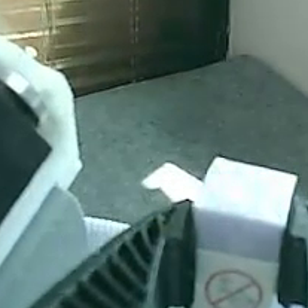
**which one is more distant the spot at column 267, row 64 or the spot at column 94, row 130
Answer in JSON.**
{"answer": "spot at column 267, row 64"}

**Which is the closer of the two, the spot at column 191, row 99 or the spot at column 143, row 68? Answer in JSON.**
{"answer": "spot at column 191, row 99"}

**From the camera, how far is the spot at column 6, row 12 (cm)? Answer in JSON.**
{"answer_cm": 67.3}

